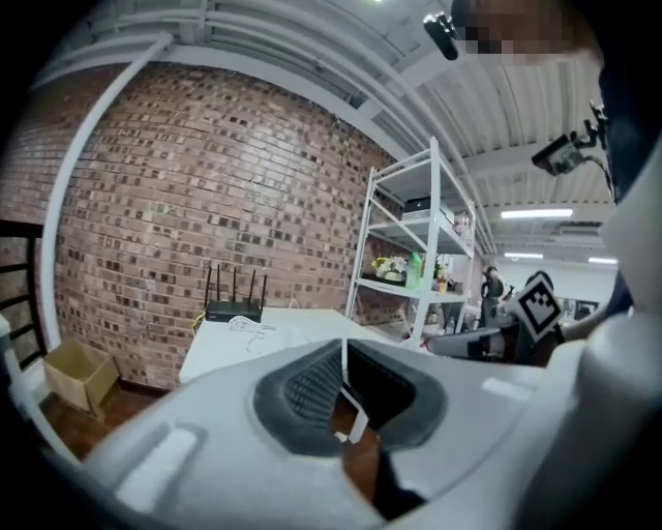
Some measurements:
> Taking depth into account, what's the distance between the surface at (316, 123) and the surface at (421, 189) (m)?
0.980 m
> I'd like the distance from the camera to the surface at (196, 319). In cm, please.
66.4 cm
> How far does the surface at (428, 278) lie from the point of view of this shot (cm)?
69.1 cm
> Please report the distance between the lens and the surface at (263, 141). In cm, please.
78.1 cm
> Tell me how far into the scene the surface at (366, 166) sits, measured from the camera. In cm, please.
121.5 cm
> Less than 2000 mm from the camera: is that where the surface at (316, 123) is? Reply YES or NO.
YES
